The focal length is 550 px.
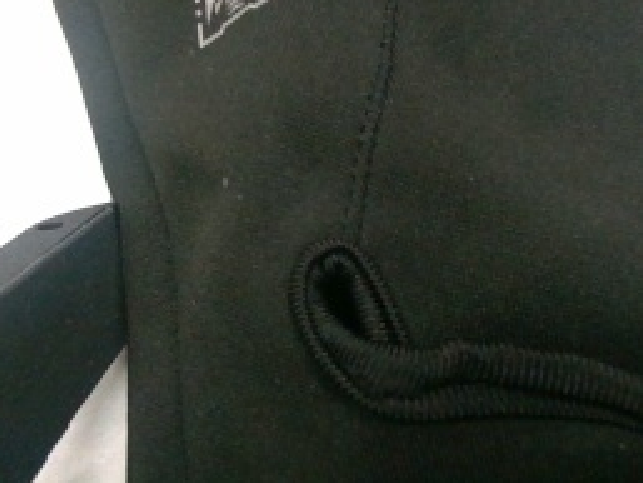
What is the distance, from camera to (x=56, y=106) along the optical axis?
0.102 metres

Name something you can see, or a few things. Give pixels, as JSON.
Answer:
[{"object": "black glove", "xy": [401, 213]}]

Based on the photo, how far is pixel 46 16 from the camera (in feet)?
0.333

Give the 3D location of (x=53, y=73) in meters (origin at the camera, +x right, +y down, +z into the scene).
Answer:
(-0.047, -0.030, 0.100)

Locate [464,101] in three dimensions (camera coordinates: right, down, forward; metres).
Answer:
(0.022, -0.022, 0.083)

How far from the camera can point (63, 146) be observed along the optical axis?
0.318 feet

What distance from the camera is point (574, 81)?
8.2 cm

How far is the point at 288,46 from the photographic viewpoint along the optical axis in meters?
0.090

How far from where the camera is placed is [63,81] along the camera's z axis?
0.324 feet

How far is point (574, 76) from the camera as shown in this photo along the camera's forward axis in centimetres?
8.2

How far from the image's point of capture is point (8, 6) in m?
0.113
